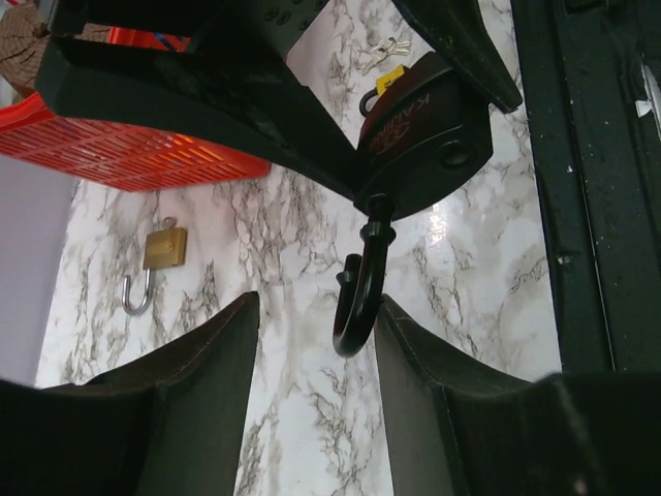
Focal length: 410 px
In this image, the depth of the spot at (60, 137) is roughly 40 cm.
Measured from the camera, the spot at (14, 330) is 60 cm away.
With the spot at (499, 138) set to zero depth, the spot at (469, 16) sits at -27 cm.
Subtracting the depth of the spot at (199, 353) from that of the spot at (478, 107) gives 4 cm.
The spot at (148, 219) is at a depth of 59 cm.
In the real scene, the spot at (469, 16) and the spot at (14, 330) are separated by 73 cm, point to point.
